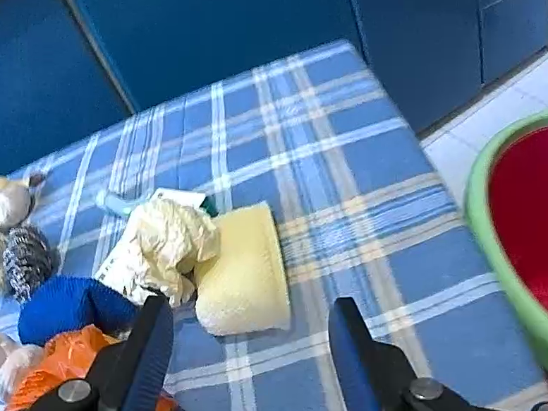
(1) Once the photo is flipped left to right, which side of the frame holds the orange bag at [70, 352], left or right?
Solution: right
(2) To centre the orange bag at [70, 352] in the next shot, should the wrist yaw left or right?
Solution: left
